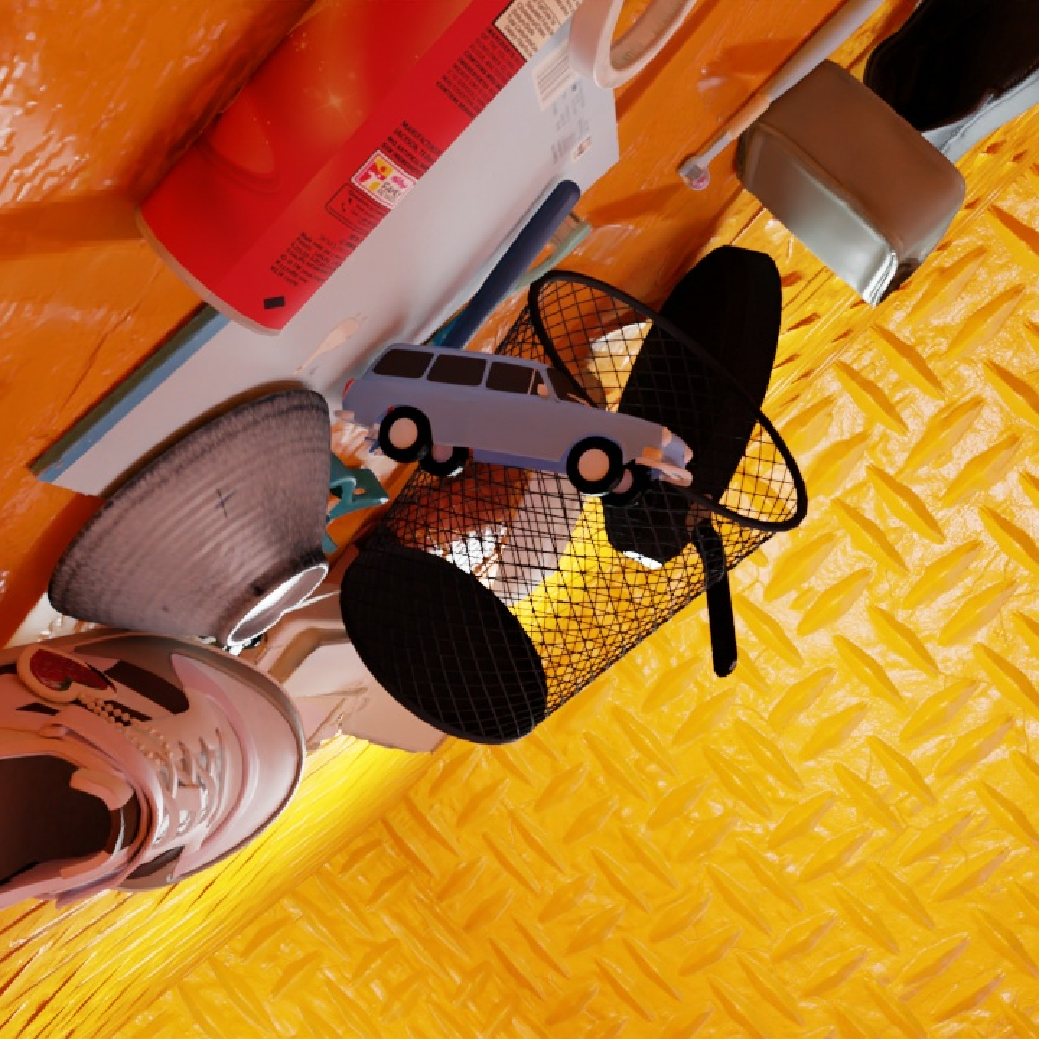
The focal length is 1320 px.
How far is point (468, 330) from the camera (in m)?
0.593
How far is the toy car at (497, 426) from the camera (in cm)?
56.3
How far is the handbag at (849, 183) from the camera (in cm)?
77.6
